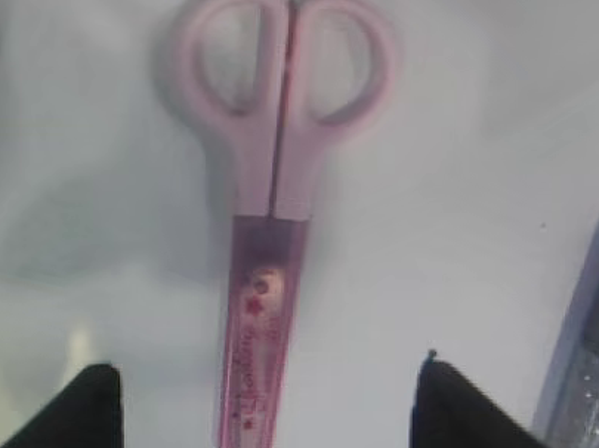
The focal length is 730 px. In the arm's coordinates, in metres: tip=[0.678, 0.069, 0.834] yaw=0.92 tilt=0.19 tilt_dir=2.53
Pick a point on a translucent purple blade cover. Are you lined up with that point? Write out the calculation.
Translucent purple blade cover: at (268, 292)
Going straight down, the gripper lands at: (265, 302)
Error right in the picture ≈ 0.002 m
Error up in the picture ≈ 0.003 m
Picture right, in the arm's axes = (cos(yaw), sin(yaw)) = (cos(0.92), sin(0.92)) = (0.606, 0.796)
Picture up, in the arm's axes = (-sin(yaw), cos(yaw)) = (-0.796, 0.606)
Move = error right × picture right + error up × picture up = 0.002 × (0.606, 0.796) + 0.003 × (-0.796, 0.606) = (-0.001, 0.003) m
Goal = tip + move = (0.678, 0.069) + (-0.001, 0.003) = (0.677, 0.072) m
Distance to move = √((-0.001)² + 0.003²) = 0.003 m
Lined up (within 0.02 m)? 0.003 < 0.02, so yes
